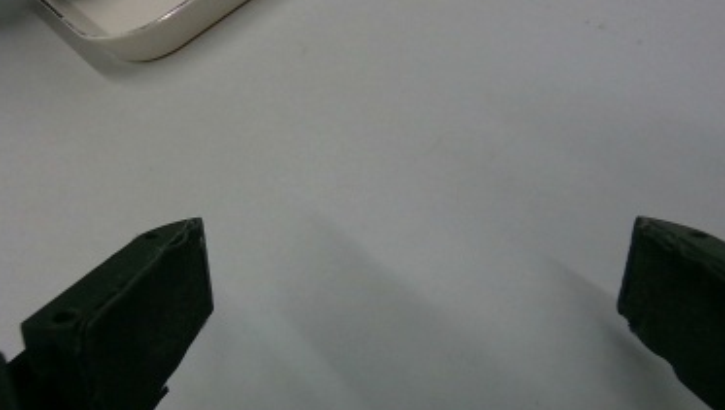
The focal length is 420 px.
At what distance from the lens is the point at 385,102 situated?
15.2cm

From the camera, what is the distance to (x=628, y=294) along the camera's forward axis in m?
0.082

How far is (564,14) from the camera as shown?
0.524 feet

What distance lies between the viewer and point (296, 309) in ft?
0.380

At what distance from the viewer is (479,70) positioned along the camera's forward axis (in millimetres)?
152

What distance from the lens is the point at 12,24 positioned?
9.33 inches

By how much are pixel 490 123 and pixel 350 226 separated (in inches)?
2.27

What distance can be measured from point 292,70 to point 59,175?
0.098 meters

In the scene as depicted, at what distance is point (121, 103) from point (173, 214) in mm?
72

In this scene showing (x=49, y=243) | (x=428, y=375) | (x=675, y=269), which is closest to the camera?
(x=675, y=269)

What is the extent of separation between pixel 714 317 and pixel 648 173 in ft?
0.213

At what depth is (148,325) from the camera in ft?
0.224

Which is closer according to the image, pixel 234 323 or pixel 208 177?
pixel 234 323

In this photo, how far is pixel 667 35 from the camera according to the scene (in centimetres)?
14.4

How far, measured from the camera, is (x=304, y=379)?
0.105m

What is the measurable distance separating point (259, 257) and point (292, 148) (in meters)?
0.042

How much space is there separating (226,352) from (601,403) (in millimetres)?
91

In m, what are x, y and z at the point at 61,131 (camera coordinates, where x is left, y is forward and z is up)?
(0.126, 0.178, 0.031)

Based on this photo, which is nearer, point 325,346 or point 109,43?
point 325,346

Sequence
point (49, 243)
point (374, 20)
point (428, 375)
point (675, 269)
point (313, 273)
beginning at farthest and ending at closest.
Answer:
point (374, 20) > point (49, 243) > point (313, 273) > point (428, 375) > point (675, 269)

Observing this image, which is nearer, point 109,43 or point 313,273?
point 313,273

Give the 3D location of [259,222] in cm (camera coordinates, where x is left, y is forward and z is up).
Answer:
(3.2, 13.4, -0.5)

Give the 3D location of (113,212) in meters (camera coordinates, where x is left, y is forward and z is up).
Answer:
(0.086, 0.148, -0.003)
